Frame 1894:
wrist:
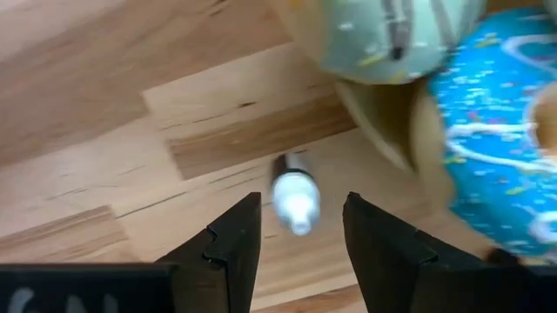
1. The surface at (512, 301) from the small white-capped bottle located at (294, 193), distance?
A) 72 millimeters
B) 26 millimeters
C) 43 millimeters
A
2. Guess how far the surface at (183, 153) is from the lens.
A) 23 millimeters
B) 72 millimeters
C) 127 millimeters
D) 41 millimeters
C
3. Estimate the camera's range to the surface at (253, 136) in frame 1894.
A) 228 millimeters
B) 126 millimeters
B
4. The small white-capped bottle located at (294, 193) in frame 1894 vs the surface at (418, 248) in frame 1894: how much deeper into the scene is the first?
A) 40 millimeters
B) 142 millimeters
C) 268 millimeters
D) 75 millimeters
A
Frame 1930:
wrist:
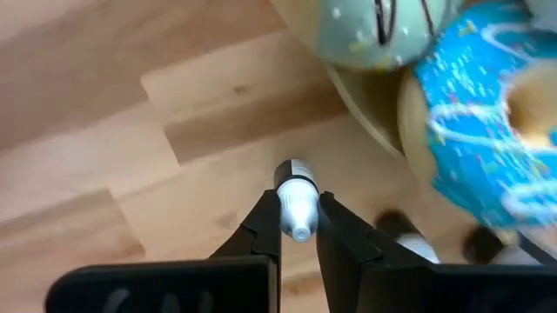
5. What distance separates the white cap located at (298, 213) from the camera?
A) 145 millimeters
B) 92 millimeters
B
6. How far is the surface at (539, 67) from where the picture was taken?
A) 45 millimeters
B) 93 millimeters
B
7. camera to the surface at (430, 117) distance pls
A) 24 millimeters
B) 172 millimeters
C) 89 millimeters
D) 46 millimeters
C
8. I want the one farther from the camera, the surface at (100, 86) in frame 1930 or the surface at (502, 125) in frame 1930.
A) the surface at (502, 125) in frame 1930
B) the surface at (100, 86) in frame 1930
B
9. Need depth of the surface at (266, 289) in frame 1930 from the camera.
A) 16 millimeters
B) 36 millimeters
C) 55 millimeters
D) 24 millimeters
B
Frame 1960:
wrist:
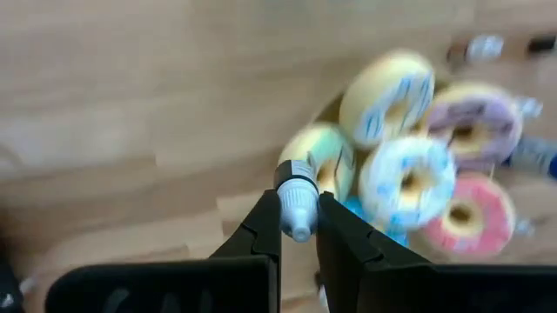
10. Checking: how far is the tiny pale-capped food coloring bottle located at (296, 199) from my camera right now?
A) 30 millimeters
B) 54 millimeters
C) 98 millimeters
C
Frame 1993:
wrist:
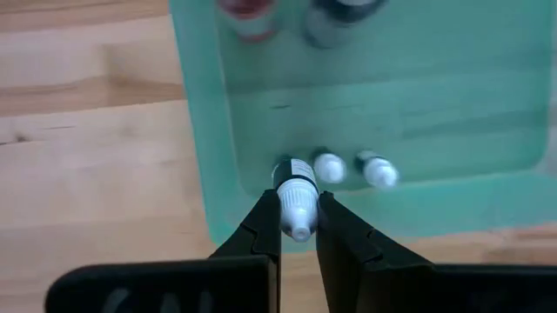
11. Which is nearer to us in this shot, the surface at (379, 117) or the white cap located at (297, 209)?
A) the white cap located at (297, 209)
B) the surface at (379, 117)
A
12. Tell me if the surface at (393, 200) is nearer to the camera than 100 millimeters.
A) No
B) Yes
A
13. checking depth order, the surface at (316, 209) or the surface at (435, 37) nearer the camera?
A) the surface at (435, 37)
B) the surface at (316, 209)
B
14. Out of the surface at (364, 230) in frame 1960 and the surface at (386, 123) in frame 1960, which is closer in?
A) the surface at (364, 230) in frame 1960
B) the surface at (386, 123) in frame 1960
A
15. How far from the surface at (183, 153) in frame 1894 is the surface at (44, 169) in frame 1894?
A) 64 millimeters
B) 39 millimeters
A
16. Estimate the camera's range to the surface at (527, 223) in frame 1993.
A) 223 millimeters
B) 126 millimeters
A
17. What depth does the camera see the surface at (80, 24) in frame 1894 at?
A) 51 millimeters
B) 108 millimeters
B
